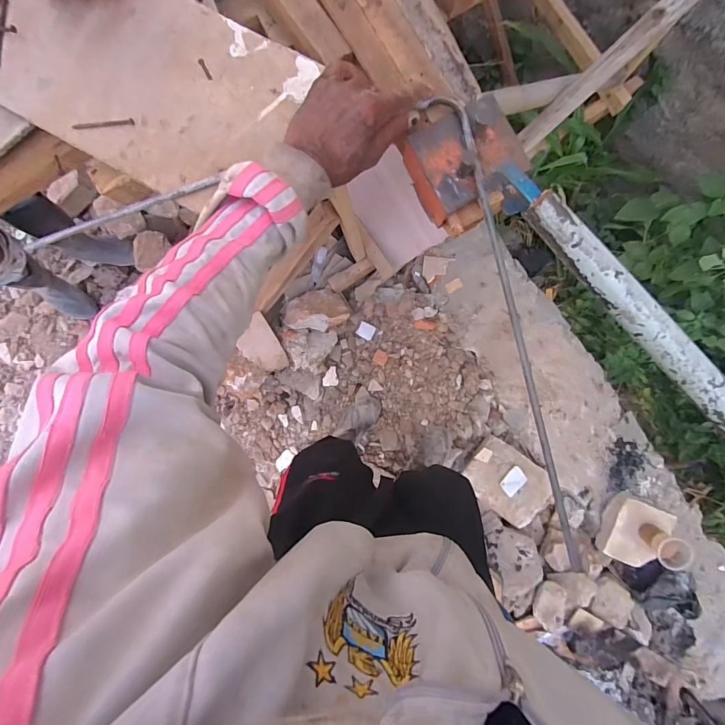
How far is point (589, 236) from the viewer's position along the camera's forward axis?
0.299 m

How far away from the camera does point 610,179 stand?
1.552m

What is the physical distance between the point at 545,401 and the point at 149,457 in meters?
1.360

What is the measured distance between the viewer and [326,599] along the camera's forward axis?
0.209 m

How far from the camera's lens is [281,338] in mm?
1330

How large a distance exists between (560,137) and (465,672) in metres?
1.512

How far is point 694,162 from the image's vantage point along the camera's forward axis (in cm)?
128.0

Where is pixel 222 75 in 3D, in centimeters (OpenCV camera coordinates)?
(-15.3, -31.4, 41.0)

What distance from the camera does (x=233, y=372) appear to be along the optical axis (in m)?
1.331

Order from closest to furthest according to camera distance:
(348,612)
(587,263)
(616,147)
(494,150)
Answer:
(348,612) → (587,263) → (494,150) → (616,147)

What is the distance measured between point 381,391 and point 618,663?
1153 millimetres

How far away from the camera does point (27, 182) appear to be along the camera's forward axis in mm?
540

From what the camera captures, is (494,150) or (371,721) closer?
(371,721)

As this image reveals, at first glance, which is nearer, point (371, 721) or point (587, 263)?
point (371, 721)

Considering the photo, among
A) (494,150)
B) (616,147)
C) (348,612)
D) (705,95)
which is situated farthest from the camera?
(616,147)

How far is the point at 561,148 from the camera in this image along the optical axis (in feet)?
4.145

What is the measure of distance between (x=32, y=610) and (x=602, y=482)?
1.597m

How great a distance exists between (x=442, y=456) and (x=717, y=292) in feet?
3.492

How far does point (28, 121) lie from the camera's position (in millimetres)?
431

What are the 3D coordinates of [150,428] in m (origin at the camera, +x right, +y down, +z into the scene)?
(-0.122, 0.038, 0.224)

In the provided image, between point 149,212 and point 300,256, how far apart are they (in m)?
0.642

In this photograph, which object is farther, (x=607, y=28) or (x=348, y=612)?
(x=607, y=28)

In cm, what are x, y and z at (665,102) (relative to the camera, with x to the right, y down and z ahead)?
(100.3, -86.3, 123.6)
